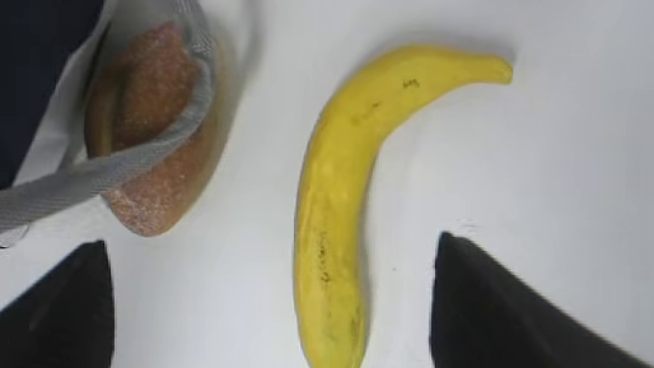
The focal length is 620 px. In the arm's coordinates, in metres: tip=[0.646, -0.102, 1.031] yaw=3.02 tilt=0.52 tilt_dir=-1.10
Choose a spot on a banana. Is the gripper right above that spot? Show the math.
Banana: pixel (344, 217)
Spot straight below the gripper: (391, 195)
Offset right in the image ≈ -0.020 m
Offset up in the image ≈ -0.009 m
Image right, in the arm's axes = (cos(yaw), sin(yaw)) = (cos(3.02), sin(3.02)) = (-0.993, 0.121)
Image up, in the arm's axes = (-sin(yaw), cos(yaw)) = (-0.121, -0.993)
Move = offset right × image right + offset up × image up = -0.020 × (-0.993, 0.121) + (-0.009) × (-0.121, -0.993) = (0.021, 0.007) m
New position = tip + move = (0.646, -0.102) + (0.021, 0.007) = (0.667, -0.095) m
Distance to move = √(0.021² + 0.007²) = 0.022 m
Lined up (within 0.02 m)? 0.022 ≥ 0.02, so no
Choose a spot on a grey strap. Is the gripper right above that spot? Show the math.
Grey strap: pixel (59, 184)
Spot straight below the gripper: (391, 195)
Offset right in the image ≈ -0.119 m
Offset up in the image ≈ 0.014 m
Image right, in the arm's axes = (cos(yaw), sin(yaw)) = (cos(3.02), sin(3.02)) = (-0.993, 0.121)
Image up, in the arm's axes = (-sin(yaw), cos(yaw)) = (-0.121, -0.993)
Move = offset right × image right + offset up × image up = -0.119 × (-0.993, 0.121) + 0.014 × (-0.121, -0.993) = (0.116, -0.028) m
New position = tip + move = (0.646, -0.102) + (0.116, -0.028) = (0.762, -0.130) m
Distance to move = √(0.116² + (-0.028)²) = 0.119 m
Lined up (within 0.02 m)? 0.119 ≥ 0.02, so no
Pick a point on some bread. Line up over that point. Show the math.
Bread: pixel (169, 187)
Spot straight below the gripper: (391, 195)
Offset right in the image ≈ -0.107 m
Offset up in the image ≈ 0.008 m
Image right, in the arm's axes = (cos(yaw), sin(yaw)) = (cos(3.02), sin(3.02)) = (-0.993, 0.121)
Image up, in the arm's axes = (-sin(yaw), cos(yaw)) = (-0.121, -0.993)
Move = offset right × image right + offset up × image up = -0.107 × (-0.993, 0.121) + 0.008 × (-0.121, -0.993) = (0.105, -0.021) m
New position = tip + move = (0.646, -0.102) + (0.105, -0.021) = (0.751, -0.123) m
Distance to move = √(0.105² + (-0.021)²) = 0.107 m
Already lined up (within 0.02 m)? 0.107 ≥ 0.02, so no
